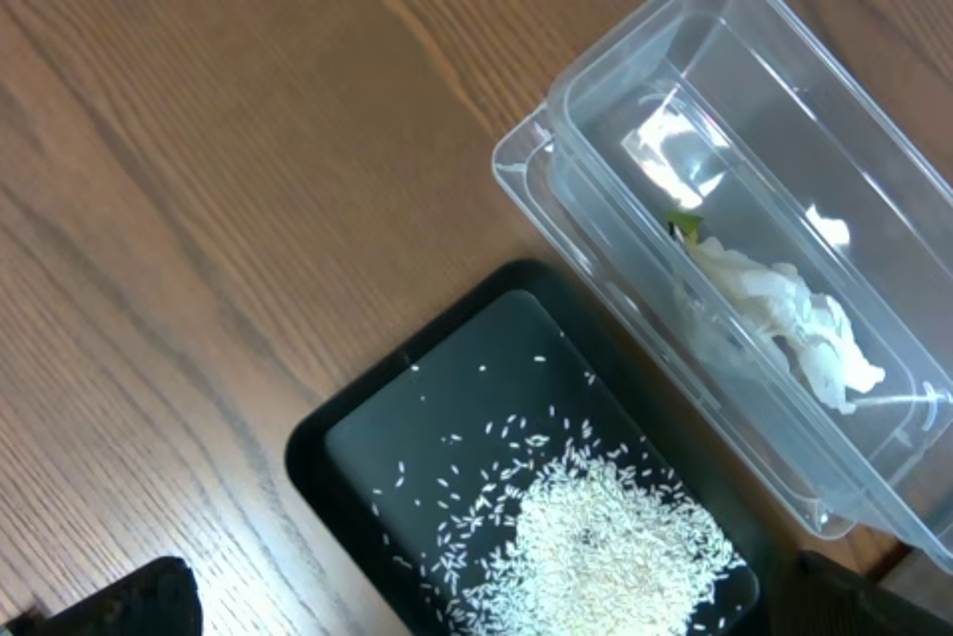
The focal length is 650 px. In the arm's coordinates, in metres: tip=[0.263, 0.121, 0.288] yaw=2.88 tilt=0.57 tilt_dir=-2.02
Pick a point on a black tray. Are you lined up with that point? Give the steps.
Black tray: at (513, 357)
Where the gripper would land: (419, 468)
Gap right in the picture ≈ 0.057 m
Gap up in the picture ≈ 0.067 m
Picture right, in the arm's axes = (cos(yaw), sin(yaw)) = (cos(2.88), sin(2.88)) = (-0.966, 0.259)
Picture up, in the arm's axes = (-sin(yaw), cos(yaw)) = (-0.259, -0.966)
Move = gap right · picture right + gap up · picture up = 0.057 · (-0.966, 0.259) + 0.067 · (-0.259, -0.966) = (-0.072, -0.050) m
Target = tip + move = (0.263, 0.121) + (-0.072, -0.050) = (0.191, 0.071) m
Distance to move = √((-0.072)² + (-0.050)²) = 0.088 m
Lined up (within 0.02 m)? 0.088 ≥ 0.02, so no
